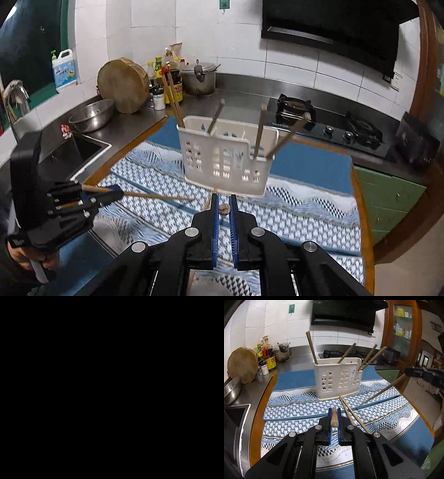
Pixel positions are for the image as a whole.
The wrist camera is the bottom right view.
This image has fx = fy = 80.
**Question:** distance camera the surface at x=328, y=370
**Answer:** About 26.1 centimeters.

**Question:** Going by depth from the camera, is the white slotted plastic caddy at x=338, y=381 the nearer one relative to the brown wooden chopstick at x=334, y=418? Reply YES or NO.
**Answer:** NO.

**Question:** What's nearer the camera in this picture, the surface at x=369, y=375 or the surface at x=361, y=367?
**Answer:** The surface at x=361, y=367.

